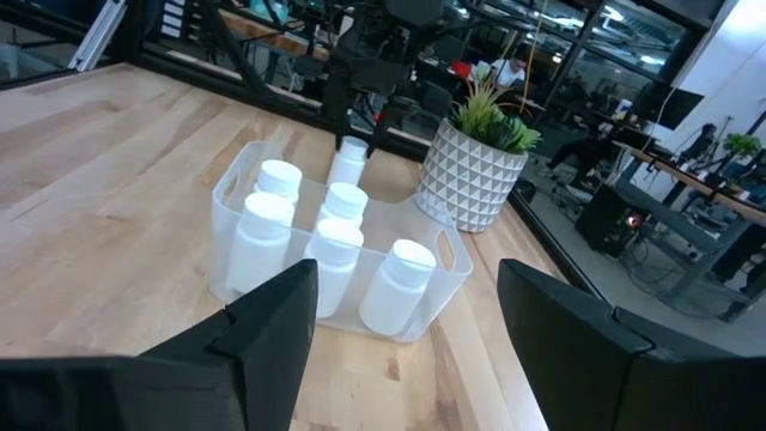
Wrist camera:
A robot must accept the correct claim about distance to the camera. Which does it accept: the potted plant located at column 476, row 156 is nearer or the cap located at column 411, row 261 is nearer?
the cap is nearer
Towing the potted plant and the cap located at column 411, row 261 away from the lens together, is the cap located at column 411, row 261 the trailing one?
yes
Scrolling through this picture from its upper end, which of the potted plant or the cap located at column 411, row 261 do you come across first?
the potted plant
